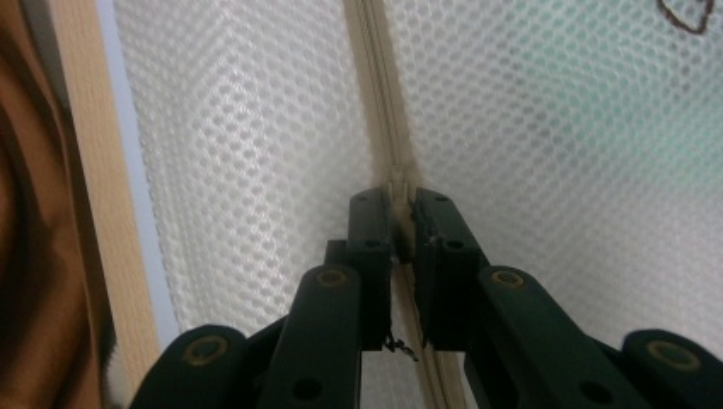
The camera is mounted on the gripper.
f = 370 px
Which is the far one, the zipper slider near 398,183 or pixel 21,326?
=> Probably pixel 21,326.
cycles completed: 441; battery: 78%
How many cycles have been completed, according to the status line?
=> 441 cycles
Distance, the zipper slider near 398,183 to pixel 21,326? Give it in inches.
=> They're about 7.6 inches apart.
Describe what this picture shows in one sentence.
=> A dark two-fingered gripper is positioned over a beige zipper on a pale, textured mesh fabric, with a wooden edge and brown cloth to the left.
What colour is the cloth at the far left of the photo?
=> The cloth at the far left is brown.
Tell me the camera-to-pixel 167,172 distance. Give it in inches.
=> Around 5.0 inches.
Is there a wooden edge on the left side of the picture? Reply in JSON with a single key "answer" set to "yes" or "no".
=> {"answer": "yes"}
